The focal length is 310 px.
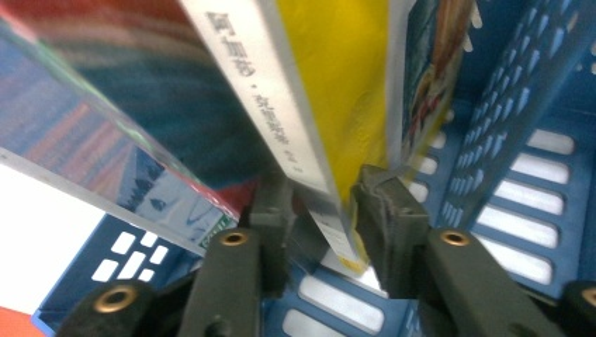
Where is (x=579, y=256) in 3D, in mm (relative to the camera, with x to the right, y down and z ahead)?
(172, 53, 185)

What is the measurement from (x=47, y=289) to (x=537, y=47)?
1.160ft

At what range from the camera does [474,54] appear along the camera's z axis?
0.205 meters

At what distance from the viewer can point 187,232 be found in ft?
0.633

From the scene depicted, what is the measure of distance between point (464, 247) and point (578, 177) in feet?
0.690

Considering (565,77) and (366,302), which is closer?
(565,77)

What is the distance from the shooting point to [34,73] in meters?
0.098

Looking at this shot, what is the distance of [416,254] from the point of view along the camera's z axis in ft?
0.237

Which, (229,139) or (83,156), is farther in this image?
(83,156)

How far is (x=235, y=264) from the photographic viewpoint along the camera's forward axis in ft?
0.199

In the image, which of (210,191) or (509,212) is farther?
(509,212)

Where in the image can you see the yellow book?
(338, 90)

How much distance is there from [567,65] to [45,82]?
0.493 feet

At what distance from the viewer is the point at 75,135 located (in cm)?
11.6

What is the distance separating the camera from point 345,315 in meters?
0.199

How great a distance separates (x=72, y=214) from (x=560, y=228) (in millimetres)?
385

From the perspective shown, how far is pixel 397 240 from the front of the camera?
0.235ft

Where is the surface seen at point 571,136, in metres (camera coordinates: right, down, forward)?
(0.197, -0.023, 0.218)
